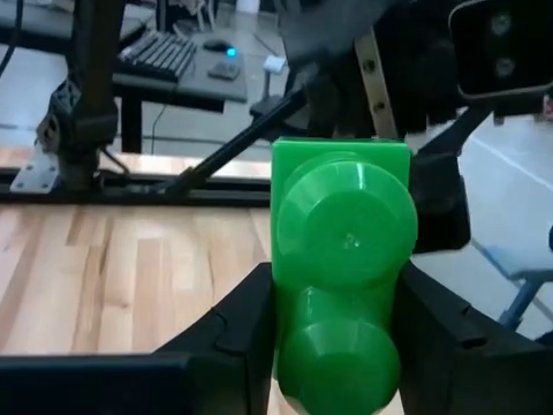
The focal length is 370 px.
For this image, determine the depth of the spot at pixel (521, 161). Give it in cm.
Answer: 369.1 centimeters
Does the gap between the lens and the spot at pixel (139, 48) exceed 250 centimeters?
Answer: no
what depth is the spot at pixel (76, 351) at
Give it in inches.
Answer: 14.6 inches
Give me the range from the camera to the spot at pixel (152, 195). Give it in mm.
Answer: 595 millimeters
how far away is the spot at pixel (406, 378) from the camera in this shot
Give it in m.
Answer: 0.077 meters
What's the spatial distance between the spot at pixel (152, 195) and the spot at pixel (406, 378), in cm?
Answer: 56.6 centimeters
